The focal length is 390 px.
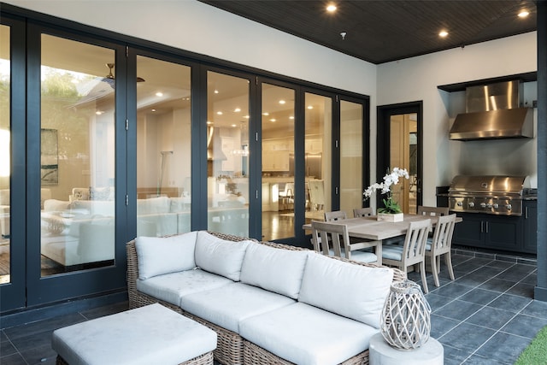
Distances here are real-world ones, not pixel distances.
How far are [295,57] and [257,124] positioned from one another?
1.26m

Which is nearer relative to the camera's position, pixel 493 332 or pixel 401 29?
pixel 493 332

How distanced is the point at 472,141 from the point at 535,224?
1782mm

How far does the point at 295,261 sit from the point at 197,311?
75 centimetres

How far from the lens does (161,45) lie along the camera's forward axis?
14.0 feet

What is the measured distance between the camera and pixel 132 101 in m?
4.13

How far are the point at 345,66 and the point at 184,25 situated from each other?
319 centimetres

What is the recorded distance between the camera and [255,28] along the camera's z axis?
207 inches

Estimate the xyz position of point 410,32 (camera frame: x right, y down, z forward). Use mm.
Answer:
(1984, -2176, 5609)

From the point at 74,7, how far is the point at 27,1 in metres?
0.39

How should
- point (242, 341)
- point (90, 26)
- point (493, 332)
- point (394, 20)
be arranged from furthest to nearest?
1. point (394, 20)
2. point (90, 26)
3. point (493, 332)
4. point (242, 341)

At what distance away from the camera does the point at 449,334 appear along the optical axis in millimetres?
3086

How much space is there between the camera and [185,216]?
4.70 m

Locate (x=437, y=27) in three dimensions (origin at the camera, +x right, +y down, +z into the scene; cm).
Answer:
(230, -217, 544)

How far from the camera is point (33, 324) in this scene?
337 centimetres

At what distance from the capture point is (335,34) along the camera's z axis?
5.75 metres

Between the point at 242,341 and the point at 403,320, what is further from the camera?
the point at 242,341

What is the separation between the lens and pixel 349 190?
705 centimetres

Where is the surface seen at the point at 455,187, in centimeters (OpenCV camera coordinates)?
(298, 8, 632)

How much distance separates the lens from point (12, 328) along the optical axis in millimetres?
3277

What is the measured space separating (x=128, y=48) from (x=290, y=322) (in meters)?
3.33

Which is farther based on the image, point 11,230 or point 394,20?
point 394,20

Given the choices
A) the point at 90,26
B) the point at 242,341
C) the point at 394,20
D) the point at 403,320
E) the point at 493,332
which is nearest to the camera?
the point at 403,320
